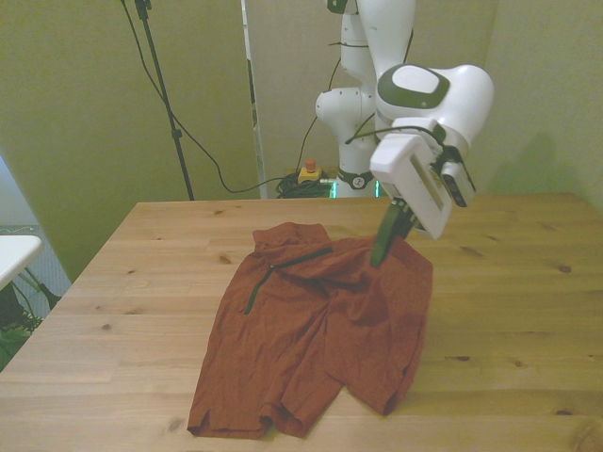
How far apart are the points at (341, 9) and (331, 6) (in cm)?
2.6
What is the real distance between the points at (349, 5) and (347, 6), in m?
0.005
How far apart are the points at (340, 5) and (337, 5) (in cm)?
0.6
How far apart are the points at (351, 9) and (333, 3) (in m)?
0.049
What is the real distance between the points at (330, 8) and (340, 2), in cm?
3.8
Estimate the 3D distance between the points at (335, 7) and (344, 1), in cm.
2.4
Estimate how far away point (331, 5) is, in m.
0.815
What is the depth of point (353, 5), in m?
0.810
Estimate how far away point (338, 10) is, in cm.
83.2
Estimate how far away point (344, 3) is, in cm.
80.6
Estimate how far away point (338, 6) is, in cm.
81.2
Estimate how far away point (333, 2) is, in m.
0.808
